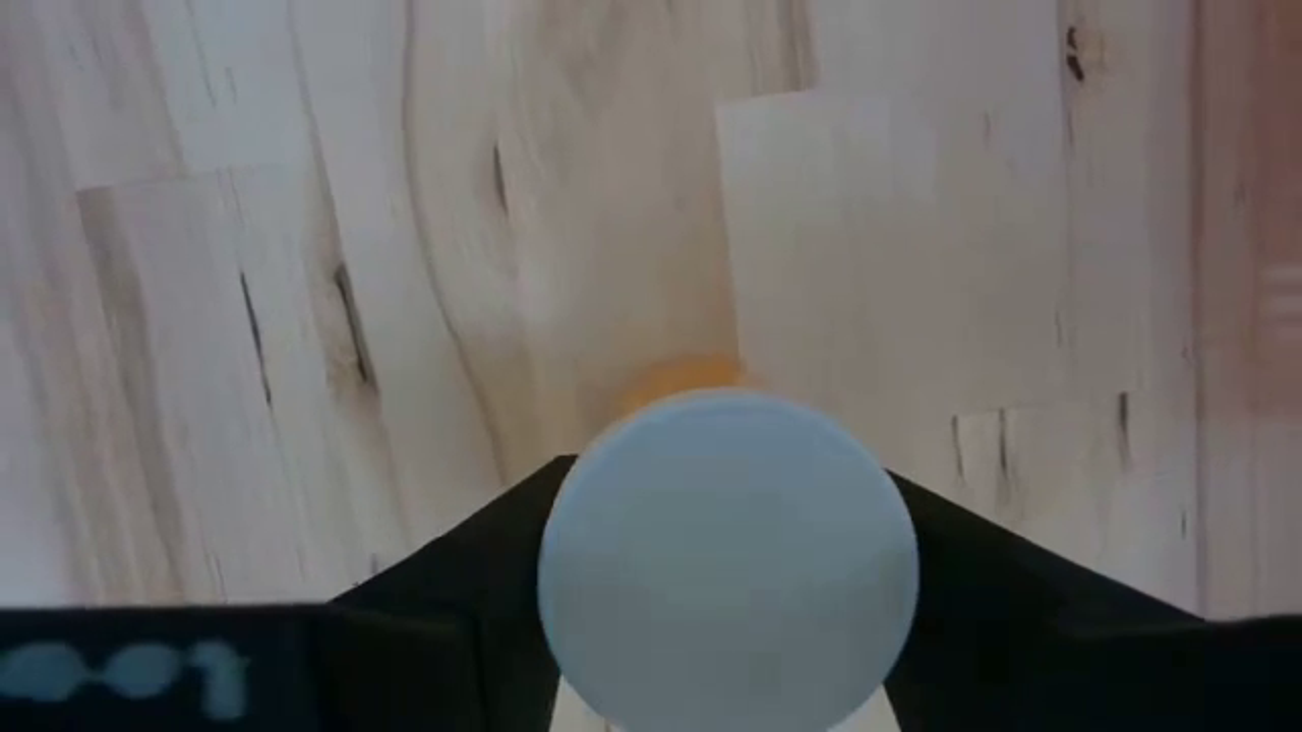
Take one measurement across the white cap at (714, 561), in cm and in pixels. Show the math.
True size ≈ 4.3 cm
Endpoints: (540, 561), (916, 561)
Size in the image = 916 − 540 = 376 px
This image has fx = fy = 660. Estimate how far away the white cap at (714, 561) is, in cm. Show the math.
Distance from the camera = focal length × true size / size in the image = 660 × 4.3 / 376 = 7.5 cm
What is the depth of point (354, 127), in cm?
13.3
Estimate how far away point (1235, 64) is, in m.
0.131
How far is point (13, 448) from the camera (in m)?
0.142
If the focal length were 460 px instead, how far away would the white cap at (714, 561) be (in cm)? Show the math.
Distance from the camera = focal length × true size / size in the image = 460 × 4.3 / 376 = 5.3 cm
